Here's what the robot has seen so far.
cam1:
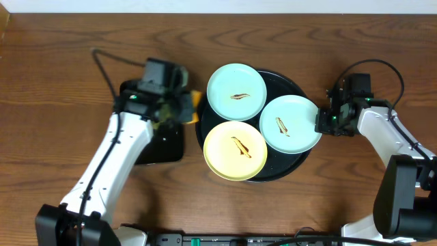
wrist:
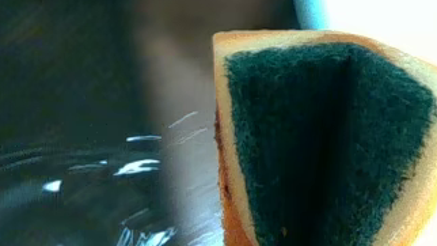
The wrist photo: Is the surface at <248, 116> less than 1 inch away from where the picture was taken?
no
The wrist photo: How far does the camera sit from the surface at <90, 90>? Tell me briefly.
Depth: 9.2 inches.
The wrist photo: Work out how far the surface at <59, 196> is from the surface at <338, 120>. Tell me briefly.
7.4 inches
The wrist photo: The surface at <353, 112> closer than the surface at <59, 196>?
yes
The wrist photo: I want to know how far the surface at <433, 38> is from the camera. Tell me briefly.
Somewhere near 8.9 inches.
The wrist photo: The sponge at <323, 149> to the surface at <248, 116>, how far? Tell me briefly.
I'd say 0.6 inches.
